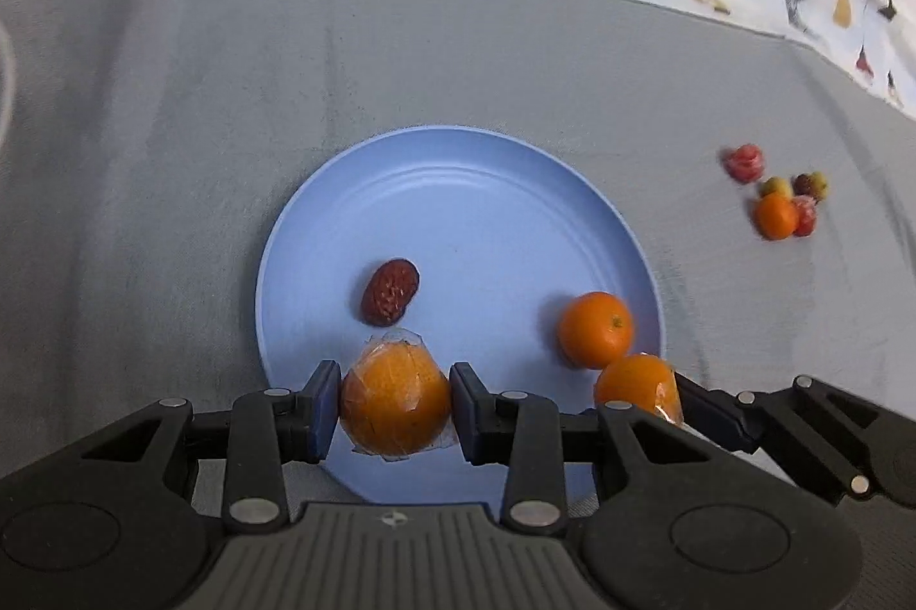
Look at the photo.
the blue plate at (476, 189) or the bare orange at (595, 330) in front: bare orange
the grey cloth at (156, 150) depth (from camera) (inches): 9.8
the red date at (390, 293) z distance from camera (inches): 8.4
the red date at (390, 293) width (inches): 0.8
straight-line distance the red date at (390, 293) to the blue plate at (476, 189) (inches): 3.2
